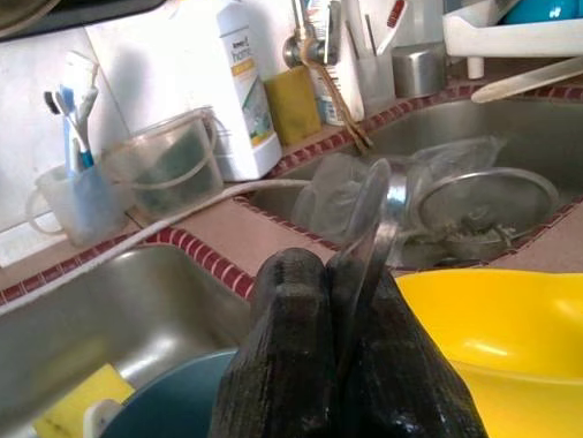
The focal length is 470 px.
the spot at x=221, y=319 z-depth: 432 millimetres
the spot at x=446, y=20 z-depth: 694 millimetres
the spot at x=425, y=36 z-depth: 704 millimetres
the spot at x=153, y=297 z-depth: 504 millimetres
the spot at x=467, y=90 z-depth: 698 millimetres
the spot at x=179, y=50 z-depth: 511 millimetres
